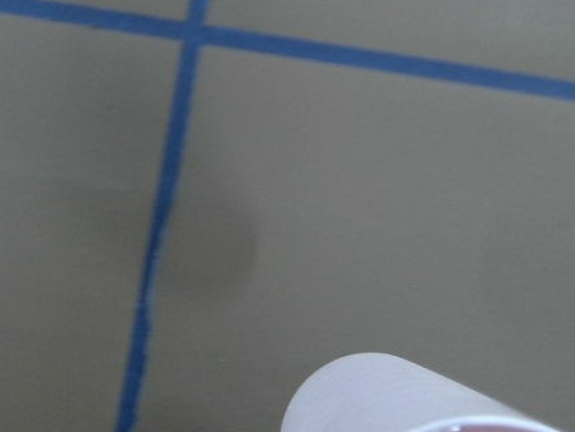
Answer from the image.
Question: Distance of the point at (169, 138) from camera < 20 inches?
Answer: yes

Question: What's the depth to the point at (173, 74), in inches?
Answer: 12.0 inches

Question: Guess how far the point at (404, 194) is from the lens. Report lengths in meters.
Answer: 0.319 meters

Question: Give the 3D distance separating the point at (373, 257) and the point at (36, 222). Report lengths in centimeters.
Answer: 16.9 centimeters

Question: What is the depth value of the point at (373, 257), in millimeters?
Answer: 318 millimeters

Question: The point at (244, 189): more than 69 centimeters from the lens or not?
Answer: no

